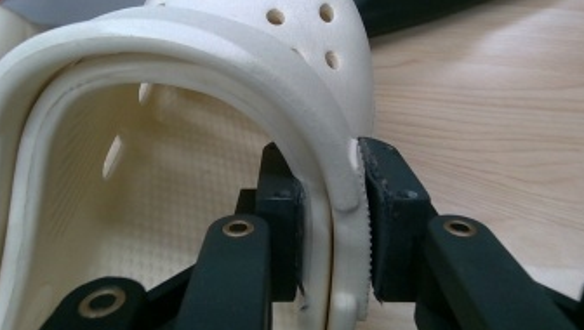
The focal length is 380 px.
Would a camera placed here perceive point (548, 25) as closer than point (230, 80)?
No

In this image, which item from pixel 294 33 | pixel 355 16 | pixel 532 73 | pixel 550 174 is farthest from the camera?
pixel 532 73

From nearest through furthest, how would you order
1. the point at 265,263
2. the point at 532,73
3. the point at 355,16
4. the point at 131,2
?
the point at 265,263, the point at 355,16, the point at 532,73, the point at 131,2

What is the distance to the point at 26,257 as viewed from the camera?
0.090 meters

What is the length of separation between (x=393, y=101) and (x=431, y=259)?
0.571ft

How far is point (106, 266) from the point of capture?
142 millimetres

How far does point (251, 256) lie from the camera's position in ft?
0.213

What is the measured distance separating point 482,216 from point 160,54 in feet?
0.575

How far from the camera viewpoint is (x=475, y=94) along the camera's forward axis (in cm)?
22.2

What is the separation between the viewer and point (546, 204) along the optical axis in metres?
0.186

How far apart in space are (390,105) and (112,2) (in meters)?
0.256

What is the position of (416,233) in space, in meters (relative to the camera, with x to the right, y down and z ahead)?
(0.025, 0.014, 0.077)

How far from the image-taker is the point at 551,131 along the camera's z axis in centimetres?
20.2

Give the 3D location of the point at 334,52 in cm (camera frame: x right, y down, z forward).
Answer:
(1.3, -3.5, 11.7)

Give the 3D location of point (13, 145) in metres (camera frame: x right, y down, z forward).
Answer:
(-0.060, -0.004, 0.081)

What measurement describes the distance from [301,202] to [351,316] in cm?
2.7

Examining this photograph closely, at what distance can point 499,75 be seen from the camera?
0.735 feet

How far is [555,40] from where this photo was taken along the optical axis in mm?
227

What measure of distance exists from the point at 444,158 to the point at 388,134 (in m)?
0.034

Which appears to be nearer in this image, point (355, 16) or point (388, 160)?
point (388, 160)

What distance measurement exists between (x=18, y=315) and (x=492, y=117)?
226mm

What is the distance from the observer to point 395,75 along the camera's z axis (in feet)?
0.785

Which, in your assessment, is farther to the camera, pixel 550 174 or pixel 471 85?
pixel 471 85
